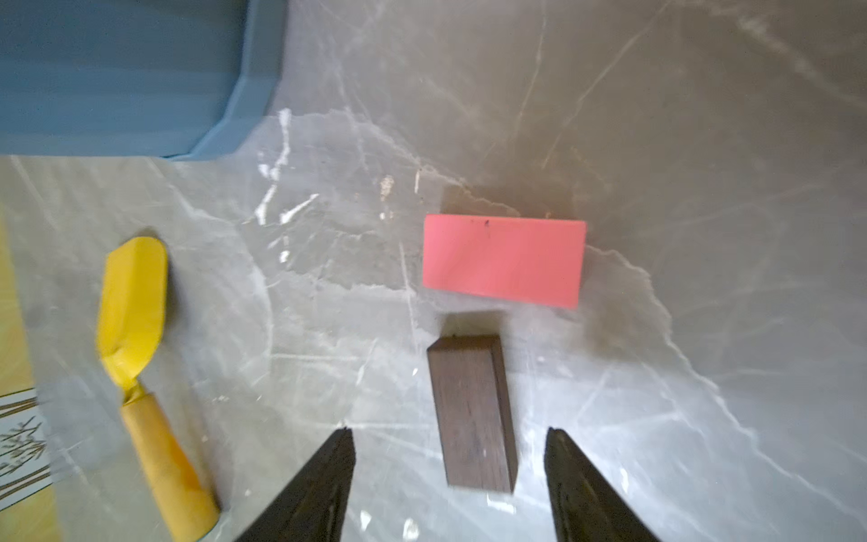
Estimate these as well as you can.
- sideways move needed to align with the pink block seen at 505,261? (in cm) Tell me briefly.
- Taken left-right from the claw, the pink block seen at 505,261 is located 2.2 cm right.
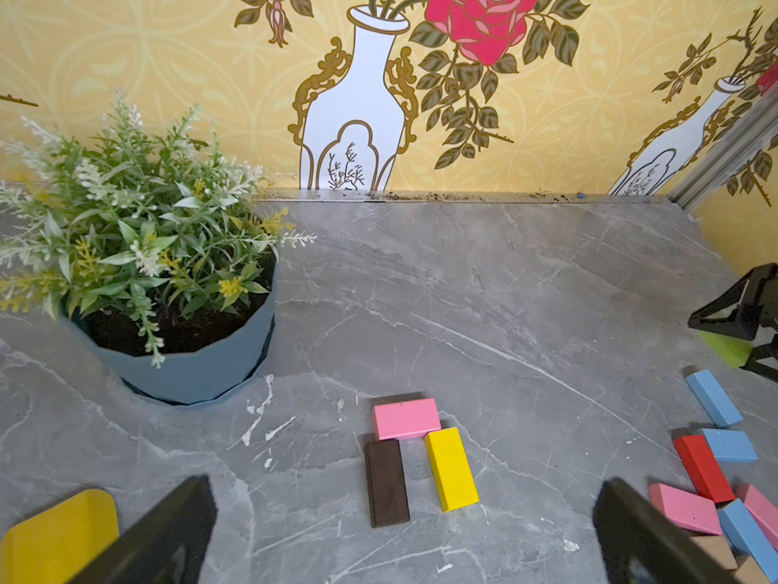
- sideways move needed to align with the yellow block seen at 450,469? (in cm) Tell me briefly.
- Taken left-right from the claw, the yellow block seen at 450,469 is located 4.7 cm right.
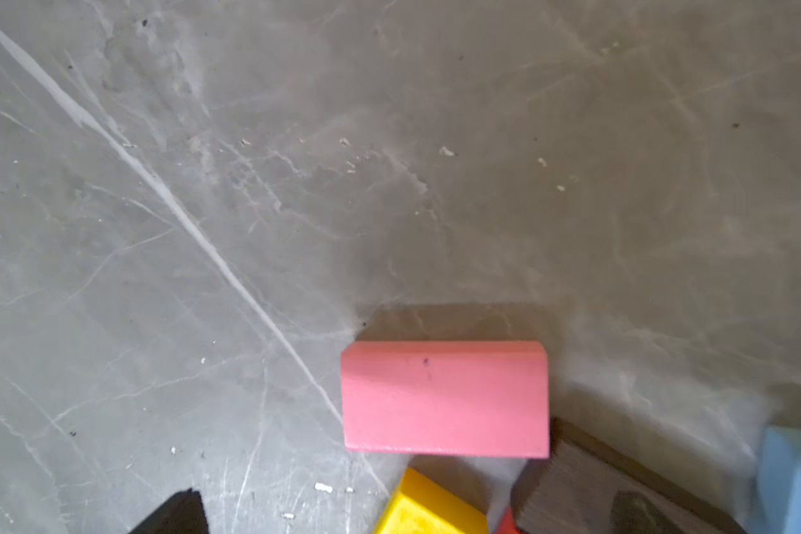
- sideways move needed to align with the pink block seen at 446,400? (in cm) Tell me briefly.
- Taken left-right from the claw, the pink block seen at 446,400 is located 1.4 cm right.
